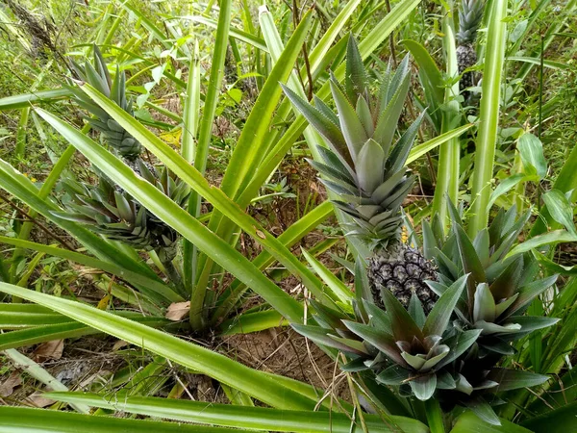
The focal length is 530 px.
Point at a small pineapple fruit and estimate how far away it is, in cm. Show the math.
Pixel: (372, 172)
Edges: (349, 39), (405, 305)
Apparent span = √((405 - 349)² + (305 - 39)²) = 272 px
Actual span ≈ 29.0 cm
Depth = focal length · actual span / apparent span = 530 · 29.0 / 272 = 56.5 cm
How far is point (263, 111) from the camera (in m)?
0.81
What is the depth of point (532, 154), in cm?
65.4
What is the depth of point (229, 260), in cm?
75.8
